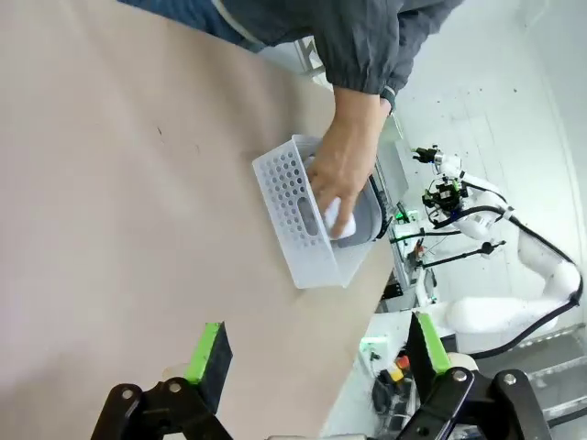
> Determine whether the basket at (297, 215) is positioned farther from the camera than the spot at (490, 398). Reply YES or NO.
YES.
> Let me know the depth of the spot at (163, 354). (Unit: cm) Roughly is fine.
25 centimetres.
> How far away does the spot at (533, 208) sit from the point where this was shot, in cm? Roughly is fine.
259 centimetres.
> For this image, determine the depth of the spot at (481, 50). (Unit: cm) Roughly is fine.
244 centimetres.
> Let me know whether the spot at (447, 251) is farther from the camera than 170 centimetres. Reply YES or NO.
YES.
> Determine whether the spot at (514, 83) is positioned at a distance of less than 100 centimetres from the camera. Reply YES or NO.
NO.
